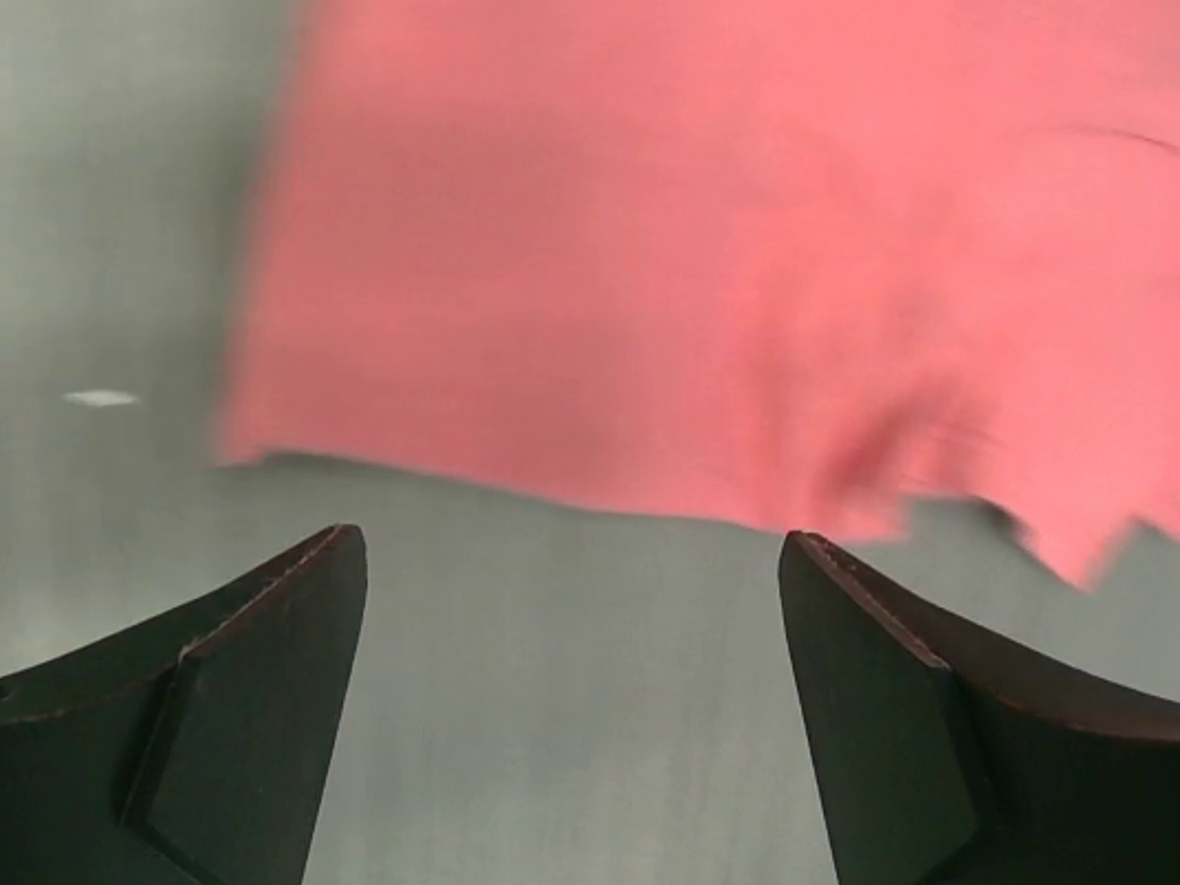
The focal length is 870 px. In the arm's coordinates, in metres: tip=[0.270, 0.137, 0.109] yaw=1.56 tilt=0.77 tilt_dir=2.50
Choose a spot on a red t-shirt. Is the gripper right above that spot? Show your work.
Red t-shirt: pixel (760, 223)
Going straight down, the gripper lands at: (407, 438)
Error right in the picture ≈ 0.103 m
Error up in the picture ≈ 0.052 m
Picture right, in the arm's axes = (cos(yaw), sin(yaw)) = (cos(1.56), sin(1.56)) = (0.011, 1.000)
Picture up, in the arm's axes = (-sin(yaw), cos(yaw)) = (-1.000, 0.011)
Move = error right × picture right + error up × picture up = 0.103 × (0.011, 1.000) + 0.052 × (-1.000, 0.011) = (-0.051, 0.104) m
New position = tip + move = (0.270, 0.137) + (-0.051, 0.104) = (0.219, 0.241) m
Length of the move = √((-0.051)² + 0.104²) = 0.116 m
Lined up (within 0.02 m)? 0.116 ≥ 0.02, so no
